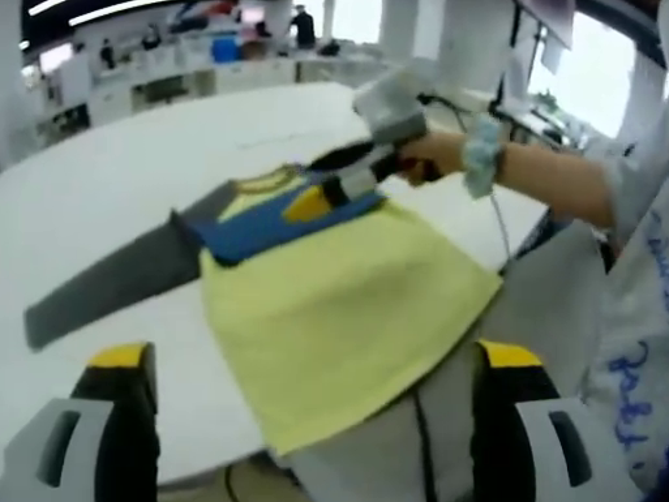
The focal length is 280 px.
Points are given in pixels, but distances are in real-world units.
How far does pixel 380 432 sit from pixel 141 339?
0.885 ft

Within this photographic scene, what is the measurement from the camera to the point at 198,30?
3.809 metres

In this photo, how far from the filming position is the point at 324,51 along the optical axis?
253.4cm

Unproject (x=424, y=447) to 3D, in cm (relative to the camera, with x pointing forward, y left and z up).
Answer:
(20.8, -9.0, -19.0)

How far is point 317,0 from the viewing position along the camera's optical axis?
4.104m

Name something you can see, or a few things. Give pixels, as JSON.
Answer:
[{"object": "white worktop", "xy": [41, 211]}]

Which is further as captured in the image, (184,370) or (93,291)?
(93,291)

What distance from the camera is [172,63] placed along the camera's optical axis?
64.17 inches

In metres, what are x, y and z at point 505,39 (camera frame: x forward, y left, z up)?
(2.739, -2.778, 3.163)

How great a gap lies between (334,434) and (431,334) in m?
0.160

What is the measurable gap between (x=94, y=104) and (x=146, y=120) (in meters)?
1.493

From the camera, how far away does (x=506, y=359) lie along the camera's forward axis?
86mm

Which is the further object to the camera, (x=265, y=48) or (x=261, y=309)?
(x=265, y=48)

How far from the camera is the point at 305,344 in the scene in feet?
0.919

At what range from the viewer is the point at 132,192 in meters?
0.436

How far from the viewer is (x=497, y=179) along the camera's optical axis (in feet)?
0.870

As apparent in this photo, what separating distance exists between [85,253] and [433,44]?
195.53 inches
